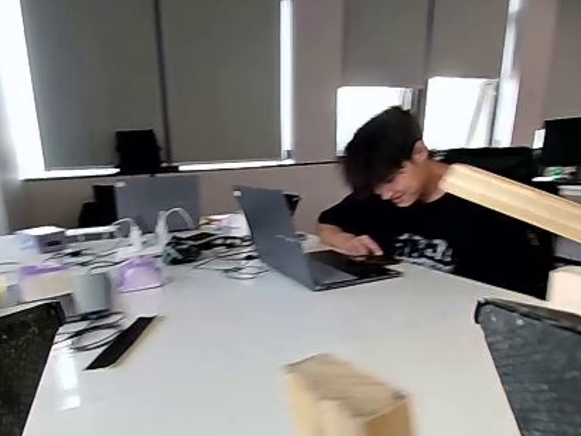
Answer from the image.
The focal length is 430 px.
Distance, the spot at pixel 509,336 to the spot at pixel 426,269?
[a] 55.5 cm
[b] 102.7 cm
[b]
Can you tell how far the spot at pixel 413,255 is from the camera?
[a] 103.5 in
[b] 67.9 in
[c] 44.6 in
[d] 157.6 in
[c]
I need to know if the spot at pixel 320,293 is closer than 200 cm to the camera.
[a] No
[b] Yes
[b]
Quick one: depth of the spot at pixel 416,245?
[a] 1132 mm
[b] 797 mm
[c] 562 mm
[a]
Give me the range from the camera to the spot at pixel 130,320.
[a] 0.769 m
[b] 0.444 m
[a]
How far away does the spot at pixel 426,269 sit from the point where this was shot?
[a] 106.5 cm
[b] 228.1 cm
[a]
